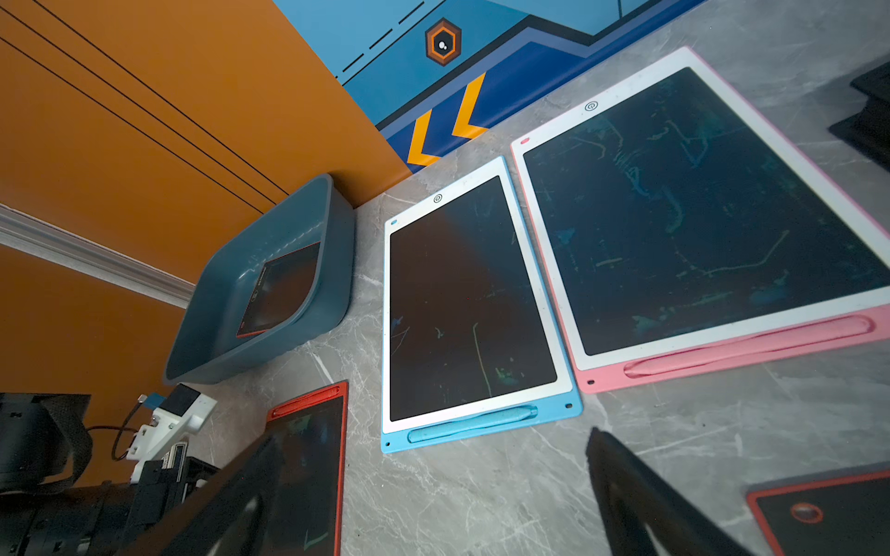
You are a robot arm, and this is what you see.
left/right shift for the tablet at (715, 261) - Right: 0.200 metres
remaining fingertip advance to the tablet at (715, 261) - 0.143 metres
